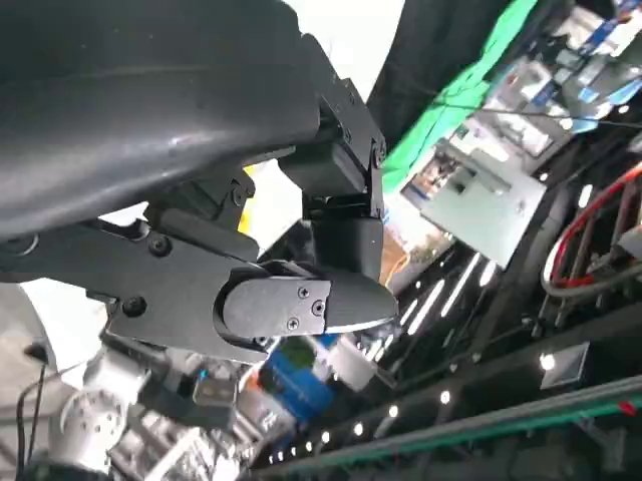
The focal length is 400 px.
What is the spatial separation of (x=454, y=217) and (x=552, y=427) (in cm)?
198.9

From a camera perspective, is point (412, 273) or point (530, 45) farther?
point (412, 273)

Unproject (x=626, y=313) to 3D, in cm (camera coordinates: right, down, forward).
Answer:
(197.2, 47.0, 256.6)

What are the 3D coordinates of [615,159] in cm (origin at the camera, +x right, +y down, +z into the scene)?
(338.2, -96.9, 457.1)

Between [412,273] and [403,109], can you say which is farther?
[412,273]

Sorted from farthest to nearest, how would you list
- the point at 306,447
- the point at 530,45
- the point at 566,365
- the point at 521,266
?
the point at 306,447 > the point at 521,266 > the point at 566,365 > the point at 530,45

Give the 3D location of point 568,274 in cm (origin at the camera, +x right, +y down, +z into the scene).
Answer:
(244.5, 32.5, 396.2)

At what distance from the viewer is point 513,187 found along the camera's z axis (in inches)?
61.50

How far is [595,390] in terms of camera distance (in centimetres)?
218.2

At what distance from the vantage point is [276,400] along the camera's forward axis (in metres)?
5.643

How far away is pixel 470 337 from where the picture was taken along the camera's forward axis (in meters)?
4.397

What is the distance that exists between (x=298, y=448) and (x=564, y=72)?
224.54 inches

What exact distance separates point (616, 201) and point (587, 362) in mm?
2239

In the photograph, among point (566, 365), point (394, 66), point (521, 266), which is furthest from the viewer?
point (521, 266)

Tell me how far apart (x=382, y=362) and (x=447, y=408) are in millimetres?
2041

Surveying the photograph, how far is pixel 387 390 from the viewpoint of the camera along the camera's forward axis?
509.9cm

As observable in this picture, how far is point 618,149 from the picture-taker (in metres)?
4.629

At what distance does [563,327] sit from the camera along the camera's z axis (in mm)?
3352

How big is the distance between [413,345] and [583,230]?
2.466 metres

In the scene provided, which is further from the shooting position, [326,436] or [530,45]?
[326,436]

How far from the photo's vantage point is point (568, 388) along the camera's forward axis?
8.612 feet

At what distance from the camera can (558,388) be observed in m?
2.682

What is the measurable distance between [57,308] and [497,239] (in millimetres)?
1373
